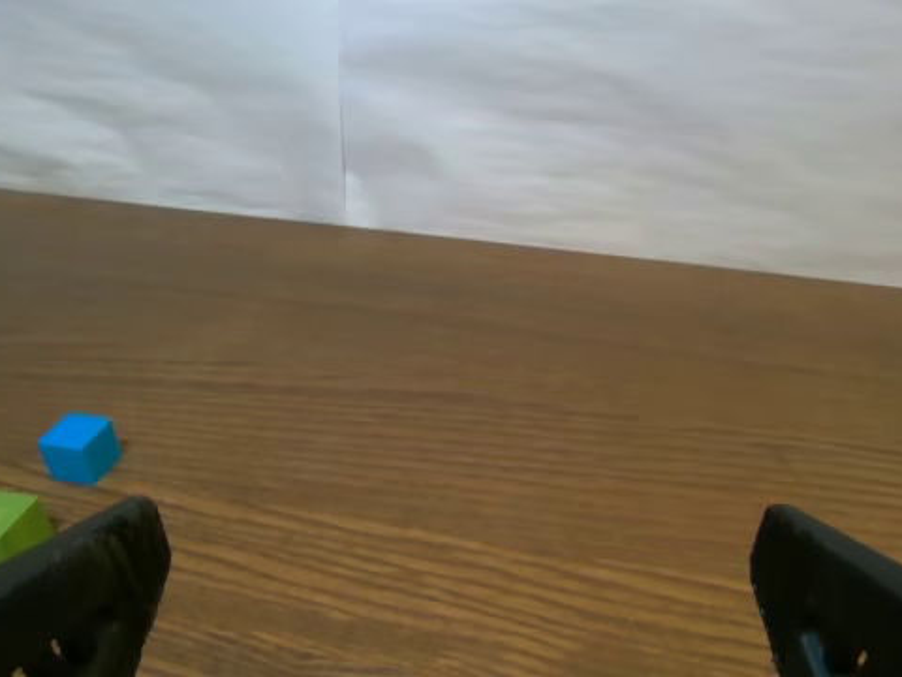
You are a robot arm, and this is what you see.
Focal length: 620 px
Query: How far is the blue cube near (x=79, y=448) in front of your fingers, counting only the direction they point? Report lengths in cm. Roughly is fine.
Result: 18 centimetres
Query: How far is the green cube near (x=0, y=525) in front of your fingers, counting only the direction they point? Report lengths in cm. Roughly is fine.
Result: 12 centimetres
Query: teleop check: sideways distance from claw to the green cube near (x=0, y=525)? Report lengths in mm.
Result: left by 205 millimetres
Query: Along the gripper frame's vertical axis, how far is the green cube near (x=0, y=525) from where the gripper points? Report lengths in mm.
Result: down by 125 millimetres
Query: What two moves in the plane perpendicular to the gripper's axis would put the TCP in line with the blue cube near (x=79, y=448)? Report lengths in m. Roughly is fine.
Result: left by 0.20 metres and down by 0.13 metres
